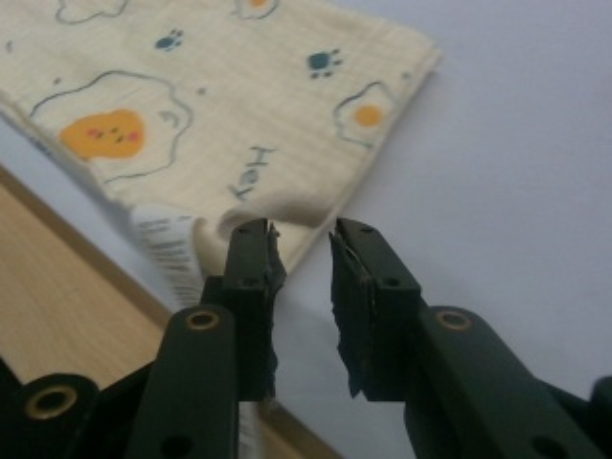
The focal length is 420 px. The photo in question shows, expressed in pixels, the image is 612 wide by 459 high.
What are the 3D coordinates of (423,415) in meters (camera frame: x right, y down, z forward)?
(0.018, 0.029, 0.065)

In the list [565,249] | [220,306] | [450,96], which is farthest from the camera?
[450,96]

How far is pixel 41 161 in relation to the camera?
0.185m

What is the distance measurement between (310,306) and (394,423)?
0.045 meters

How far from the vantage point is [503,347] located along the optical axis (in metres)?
0.065

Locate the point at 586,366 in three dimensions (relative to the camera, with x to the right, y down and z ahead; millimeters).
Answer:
(81, 40, 128)

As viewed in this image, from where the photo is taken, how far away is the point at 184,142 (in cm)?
17.0

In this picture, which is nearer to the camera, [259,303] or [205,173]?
[259,303]

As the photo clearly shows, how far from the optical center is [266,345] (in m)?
0.074

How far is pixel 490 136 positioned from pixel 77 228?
0.175 metres

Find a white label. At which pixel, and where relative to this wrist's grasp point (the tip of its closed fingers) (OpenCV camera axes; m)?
[169, 251], offset (-0.043, 0.001, 0.020)

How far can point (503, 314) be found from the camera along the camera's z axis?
13.7 cm

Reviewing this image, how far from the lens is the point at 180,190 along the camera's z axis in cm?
15.6

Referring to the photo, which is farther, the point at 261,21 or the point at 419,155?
the point at 261,21

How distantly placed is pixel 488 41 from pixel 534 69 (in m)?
0.027

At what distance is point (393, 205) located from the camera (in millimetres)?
160

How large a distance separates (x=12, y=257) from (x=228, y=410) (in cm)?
16.2

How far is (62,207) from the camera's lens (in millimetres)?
172
